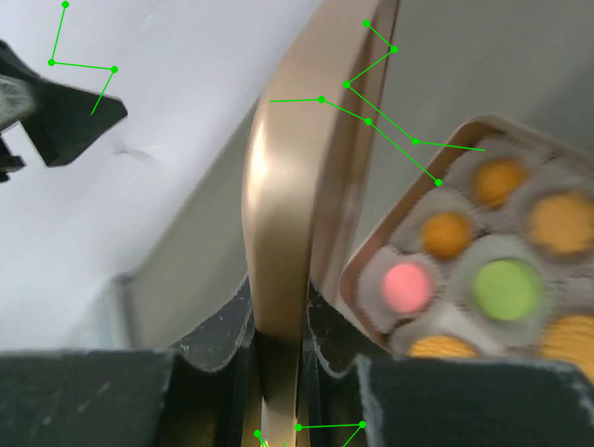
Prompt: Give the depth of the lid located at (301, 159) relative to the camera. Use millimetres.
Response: Around 72 mm

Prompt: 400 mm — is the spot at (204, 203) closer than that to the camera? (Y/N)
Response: N

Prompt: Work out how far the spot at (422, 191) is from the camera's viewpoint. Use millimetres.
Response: Around 333 mm

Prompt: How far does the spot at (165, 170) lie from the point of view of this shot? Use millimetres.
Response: Around 702 mm

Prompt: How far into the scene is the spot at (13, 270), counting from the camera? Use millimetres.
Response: Around 694 mm

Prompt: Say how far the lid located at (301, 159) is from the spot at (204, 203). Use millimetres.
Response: Around 562 mm

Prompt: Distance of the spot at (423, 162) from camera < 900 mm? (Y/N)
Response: Y

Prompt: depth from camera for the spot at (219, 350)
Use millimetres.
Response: Around 74 mm

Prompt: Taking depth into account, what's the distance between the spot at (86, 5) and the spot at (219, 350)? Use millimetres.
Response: Around 592 mm

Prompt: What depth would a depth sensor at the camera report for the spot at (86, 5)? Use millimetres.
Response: Around 504 mm

